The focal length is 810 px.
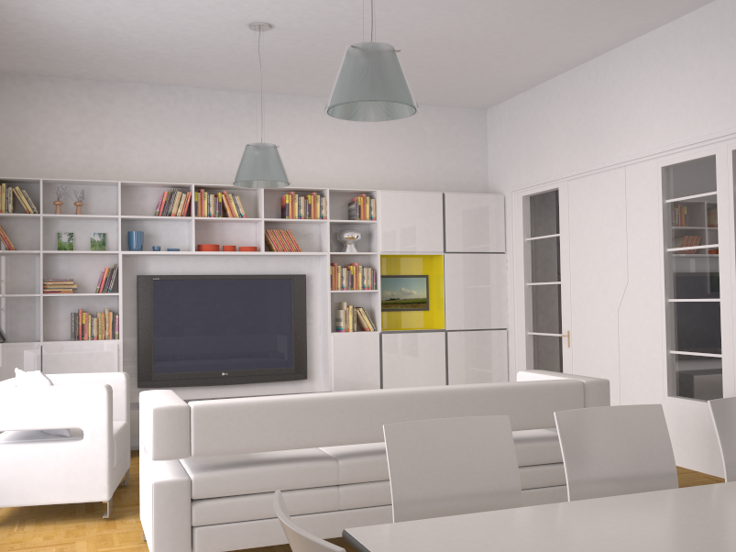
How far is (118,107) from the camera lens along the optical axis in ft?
26.1

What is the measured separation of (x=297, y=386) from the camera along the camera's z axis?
27.4ft

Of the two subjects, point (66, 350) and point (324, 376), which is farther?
point (324, 376)

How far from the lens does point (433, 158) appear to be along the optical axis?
29.7ft

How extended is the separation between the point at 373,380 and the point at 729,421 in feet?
17.5

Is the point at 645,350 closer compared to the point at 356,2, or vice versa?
the point at 356,2

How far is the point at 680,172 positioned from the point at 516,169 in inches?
98.6

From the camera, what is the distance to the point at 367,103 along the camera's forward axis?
4123mm

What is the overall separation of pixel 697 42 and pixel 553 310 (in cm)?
354

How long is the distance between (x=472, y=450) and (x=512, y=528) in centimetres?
62

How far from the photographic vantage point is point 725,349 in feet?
19.2

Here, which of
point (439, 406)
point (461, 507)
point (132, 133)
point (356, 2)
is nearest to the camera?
point (461, 507)

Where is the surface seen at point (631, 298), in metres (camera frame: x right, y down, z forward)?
(2.24, 0.19, 6.85)

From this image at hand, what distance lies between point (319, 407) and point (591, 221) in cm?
411

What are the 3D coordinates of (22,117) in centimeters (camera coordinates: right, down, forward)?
(-322, -148, 766)

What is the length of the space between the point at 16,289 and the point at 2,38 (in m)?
2.24

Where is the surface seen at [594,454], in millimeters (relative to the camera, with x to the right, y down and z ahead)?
(823, 648, 2936)

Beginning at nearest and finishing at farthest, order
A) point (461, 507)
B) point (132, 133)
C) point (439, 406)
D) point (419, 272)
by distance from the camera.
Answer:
point (461, 507) → point (439, 406) → point (132, 133) → point (419, 272)

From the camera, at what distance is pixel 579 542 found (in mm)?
2042

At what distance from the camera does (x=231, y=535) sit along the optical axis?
4.01 meters

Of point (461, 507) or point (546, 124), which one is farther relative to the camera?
point (546, 124)

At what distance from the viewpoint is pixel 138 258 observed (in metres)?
7.88

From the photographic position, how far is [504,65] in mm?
7525
